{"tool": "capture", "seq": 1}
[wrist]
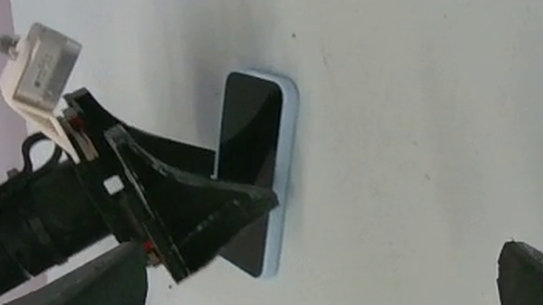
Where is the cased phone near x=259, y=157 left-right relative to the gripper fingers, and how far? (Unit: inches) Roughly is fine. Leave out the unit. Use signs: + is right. -2
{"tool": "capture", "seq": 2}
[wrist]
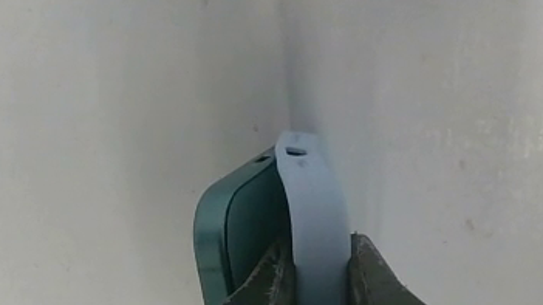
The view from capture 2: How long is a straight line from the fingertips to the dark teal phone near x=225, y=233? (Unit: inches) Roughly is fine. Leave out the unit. 1
